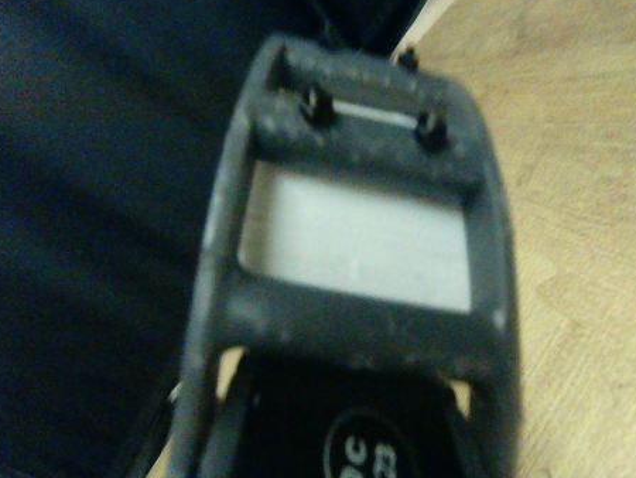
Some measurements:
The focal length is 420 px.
quick q: the spot at pixel (506, 71) farther from cam than the spot at pixel (20, 204)?
No.

The spot at pixel (372, 40) or the spot at pixel (4, 232): which one is farther away from the camera?
The spot at pixel (372, 40).

Can you tell how far the spot at pixel (95, 451) is from the camera?
65.5 centimetres.

The spot at pixel (95, 451) is how far from the spot at pixel (129, 205)?
38.5 centimetres.

Give me the range from the camera to the spot at pixel (174, 160).
63.0 centimetres.

Measure how far the spot at pixel (372, 40) and the spot at pixel (4, 232) are from each other.
64.3 centimetres.

I'd like the distance from the camera to the spot at pixel (129, 205).
61.6 centimetres.

